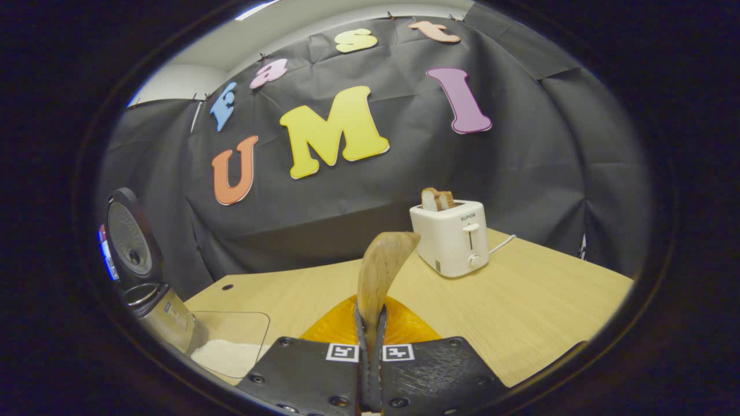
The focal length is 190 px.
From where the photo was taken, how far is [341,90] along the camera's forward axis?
1.835ft

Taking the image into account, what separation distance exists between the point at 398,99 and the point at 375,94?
82 millimetres

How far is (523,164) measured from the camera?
50.7 centimetres

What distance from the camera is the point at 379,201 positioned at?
581 millimetres

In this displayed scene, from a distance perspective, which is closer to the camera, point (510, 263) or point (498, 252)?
point (510, 263)

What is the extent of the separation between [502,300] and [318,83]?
91.9 cm

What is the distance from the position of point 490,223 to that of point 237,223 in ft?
3.255

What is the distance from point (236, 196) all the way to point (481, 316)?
91.8 centimetres

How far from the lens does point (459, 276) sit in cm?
36.9

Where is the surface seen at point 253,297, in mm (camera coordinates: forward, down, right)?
(441, 300, -357)

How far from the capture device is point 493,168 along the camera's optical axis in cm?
52.9

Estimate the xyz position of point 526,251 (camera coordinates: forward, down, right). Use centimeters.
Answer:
(36.8, 11.6, 41.7)

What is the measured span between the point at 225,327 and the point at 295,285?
0.912ft

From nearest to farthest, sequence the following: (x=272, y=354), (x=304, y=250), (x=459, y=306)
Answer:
(x=272, y=354) → (x=459, y=306) → (x=304, y=250)

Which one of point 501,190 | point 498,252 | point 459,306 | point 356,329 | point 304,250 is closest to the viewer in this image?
point 356,329

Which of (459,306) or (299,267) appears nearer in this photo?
(459,306)

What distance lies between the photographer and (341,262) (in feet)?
2.106

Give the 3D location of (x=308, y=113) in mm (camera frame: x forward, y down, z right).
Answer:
(591, -395, -218)

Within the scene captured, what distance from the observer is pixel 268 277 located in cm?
61.4

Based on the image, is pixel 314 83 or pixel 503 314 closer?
pixel 503 314

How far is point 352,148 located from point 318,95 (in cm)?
30.0

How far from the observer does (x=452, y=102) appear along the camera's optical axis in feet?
1.619

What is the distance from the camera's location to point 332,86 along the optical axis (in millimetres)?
567
